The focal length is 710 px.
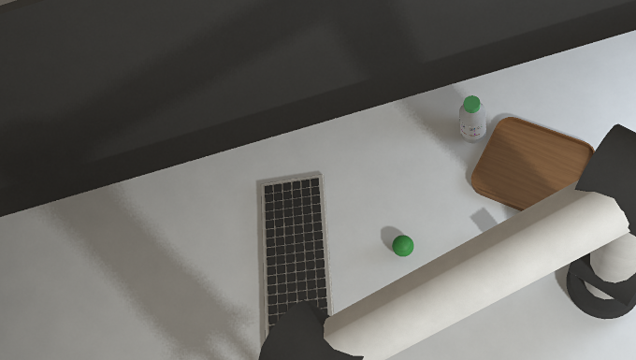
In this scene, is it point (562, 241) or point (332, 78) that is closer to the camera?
point (562, 241)

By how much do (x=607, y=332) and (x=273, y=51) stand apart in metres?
0.828

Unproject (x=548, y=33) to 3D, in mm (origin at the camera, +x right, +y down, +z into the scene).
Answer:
(523, -333, 1591)

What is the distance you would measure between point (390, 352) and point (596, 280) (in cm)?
47.7

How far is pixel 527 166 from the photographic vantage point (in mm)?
1337

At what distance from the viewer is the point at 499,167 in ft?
4.426

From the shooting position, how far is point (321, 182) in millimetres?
1409

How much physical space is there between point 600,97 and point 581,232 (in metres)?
0.751

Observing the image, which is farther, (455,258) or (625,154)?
(455,258)

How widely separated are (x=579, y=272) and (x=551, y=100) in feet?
1.361

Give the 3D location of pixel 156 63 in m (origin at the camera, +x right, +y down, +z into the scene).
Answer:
(-0.319, -0.232, 1.421)

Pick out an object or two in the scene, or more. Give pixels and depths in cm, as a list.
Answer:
- tray (527, 164): 134.0 cm
- bottle (472, 120): 131.2 cm
- ball (402, 245): 128.9 cm

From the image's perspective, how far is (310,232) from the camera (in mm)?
1369

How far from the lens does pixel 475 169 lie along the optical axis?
1346 mm

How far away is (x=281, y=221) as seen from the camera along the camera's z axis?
4.558ft

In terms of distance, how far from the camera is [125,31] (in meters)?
1.326

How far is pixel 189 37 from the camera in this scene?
1.375 metres
